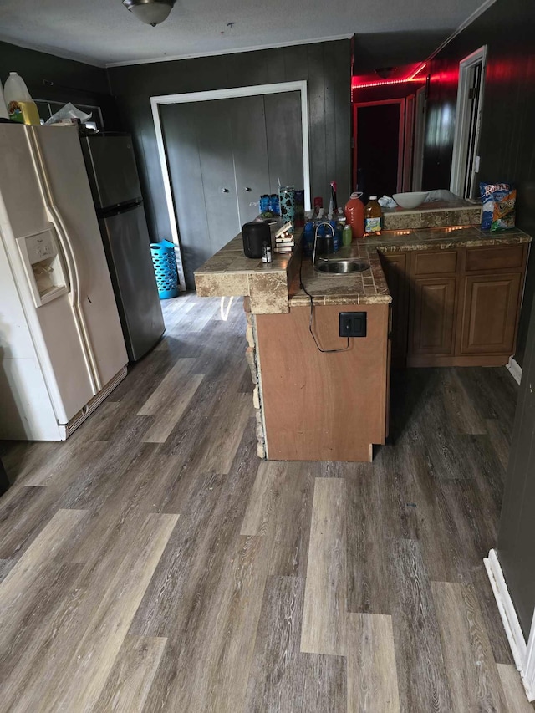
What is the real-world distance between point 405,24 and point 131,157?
2598 mm

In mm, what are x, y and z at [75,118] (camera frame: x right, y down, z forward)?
(-1220, -1515, 2908)

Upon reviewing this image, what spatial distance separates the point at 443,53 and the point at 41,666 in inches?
233

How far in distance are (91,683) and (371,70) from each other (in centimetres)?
734

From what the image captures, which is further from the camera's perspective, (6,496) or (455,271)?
(455,271)

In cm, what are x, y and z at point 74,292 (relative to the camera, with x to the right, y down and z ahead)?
(-114, -38, 270)

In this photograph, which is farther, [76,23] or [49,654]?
[76,23]

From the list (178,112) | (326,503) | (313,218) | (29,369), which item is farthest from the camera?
(178,112)

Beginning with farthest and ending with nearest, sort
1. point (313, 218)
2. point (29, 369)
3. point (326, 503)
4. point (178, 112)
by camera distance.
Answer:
point (178, 112), point (313, 218), point (29, 369), point (326, 503)

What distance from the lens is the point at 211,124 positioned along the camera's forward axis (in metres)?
4.75

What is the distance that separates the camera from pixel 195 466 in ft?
7.79

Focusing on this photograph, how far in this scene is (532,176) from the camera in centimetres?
262

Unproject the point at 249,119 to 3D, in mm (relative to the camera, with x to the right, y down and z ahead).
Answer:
(-183, -2409, 4656)

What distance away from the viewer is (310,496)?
212 centimetres

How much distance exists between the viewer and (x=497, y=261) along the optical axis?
9.26 ft

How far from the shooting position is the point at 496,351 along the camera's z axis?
10.0 feet

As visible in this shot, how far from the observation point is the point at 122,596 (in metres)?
1.70

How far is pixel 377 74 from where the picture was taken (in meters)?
6.82

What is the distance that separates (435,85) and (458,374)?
13.3 ft

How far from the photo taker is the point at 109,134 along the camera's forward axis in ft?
10.5

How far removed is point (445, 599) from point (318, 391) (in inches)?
38.5

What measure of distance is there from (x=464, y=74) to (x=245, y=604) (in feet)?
14.6

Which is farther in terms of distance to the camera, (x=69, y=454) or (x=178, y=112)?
(x=178, y=112)
